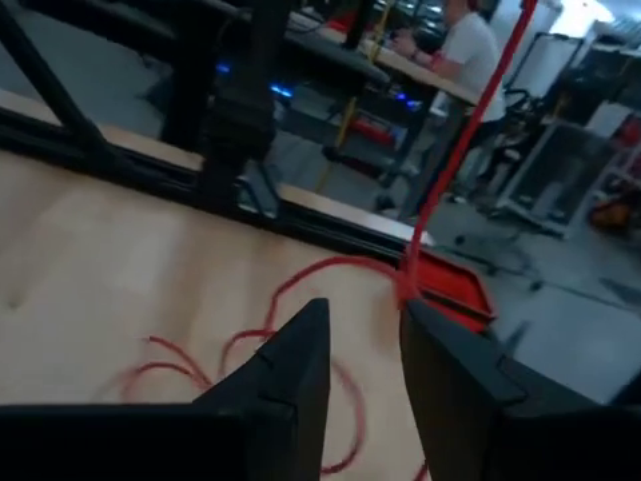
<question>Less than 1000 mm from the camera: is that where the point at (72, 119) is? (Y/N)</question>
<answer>Y</answer>
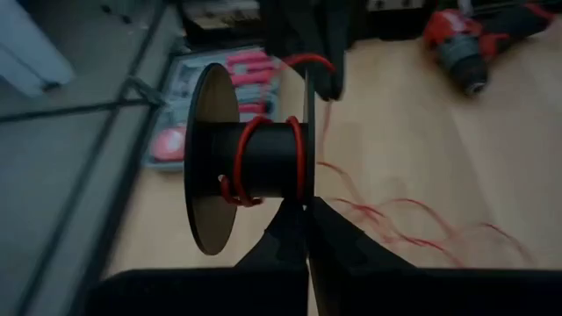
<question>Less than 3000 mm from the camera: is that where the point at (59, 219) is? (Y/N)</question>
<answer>Y</answer>
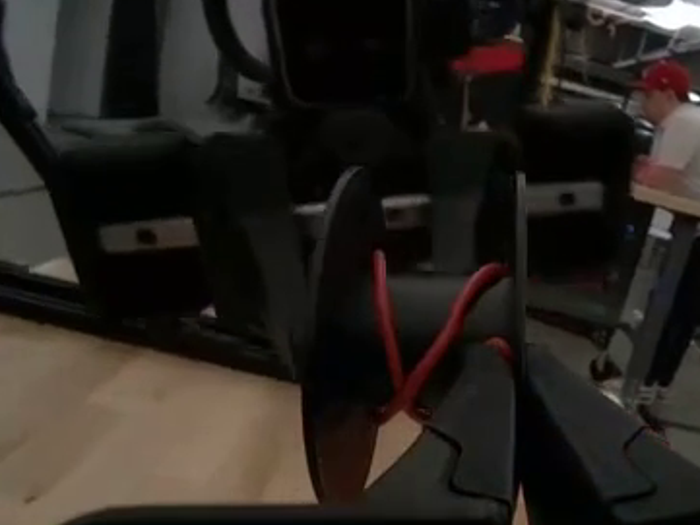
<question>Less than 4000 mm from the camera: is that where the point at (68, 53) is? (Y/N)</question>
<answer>N</answer>
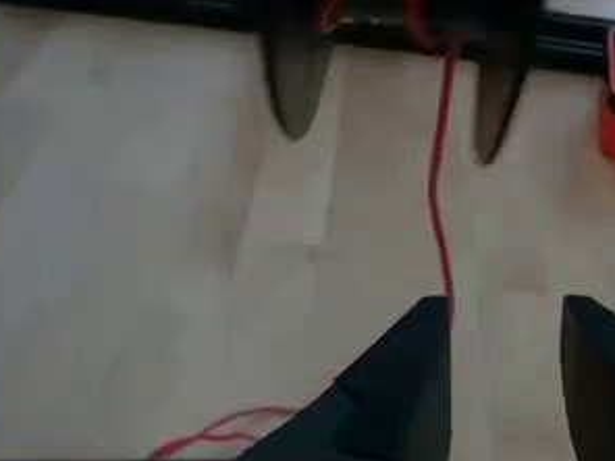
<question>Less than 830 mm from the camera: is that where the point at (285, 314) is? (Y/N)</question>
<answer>Y</answer>
